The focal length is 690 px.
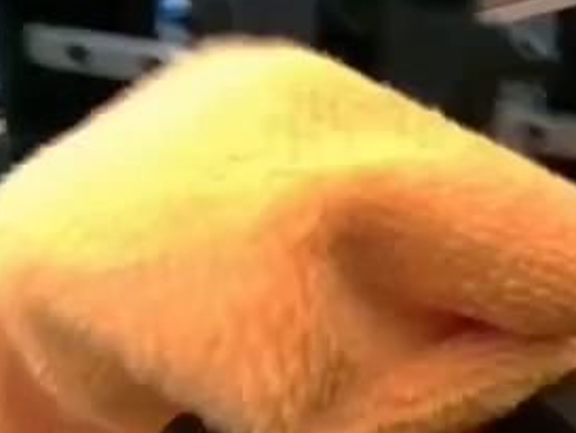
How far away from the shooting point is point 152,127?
0.316ft

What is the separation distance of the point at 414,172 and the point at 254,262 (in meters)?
0.022

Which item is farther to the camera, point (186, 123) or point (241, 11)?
point (241, 11)

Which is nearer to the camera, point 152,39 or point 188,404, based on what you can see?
point 188,404

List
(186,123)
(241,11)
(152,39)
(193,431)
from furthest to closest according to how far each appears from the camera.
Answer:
(152,39) → (241,11) → (186,123) → (193,431)

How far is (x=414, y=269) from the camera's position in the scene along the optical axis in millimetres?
78

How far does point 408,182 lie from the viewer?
80 millimetres

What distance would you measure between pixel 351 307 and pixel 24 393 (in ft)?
0.164

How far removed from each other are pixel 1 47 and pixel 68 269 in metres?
0.116

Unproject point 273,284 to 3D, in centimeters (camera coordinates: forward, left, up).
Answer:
(7.7, 0.2, -0.8)

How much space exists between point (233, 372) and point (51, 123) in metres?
0.144

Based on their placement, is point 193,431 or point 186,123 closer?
point 193,431

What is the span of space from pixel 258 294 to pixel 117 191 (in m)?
0.025

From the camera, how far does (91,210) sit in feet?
0.291

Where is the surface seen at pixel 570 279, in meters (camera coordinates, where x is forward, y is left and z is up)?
(0.076, -0.032, -0.007)

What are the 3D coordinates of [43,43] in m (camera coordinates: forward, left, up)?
(0.181, 0.062, 0.044)

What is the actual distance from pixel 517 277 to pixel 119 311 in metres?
0.046

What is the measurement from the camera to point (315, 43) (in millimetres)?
159

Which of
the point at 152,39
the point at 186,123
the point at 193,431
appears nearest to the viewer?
the point at 193,431

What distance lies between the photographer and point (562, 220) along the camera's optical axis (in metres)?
0.078

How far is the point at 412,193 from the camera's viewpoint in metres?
0.079

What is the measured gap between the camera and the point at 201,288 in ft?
0.260

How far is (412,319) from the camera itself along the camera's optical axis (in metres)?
0.081
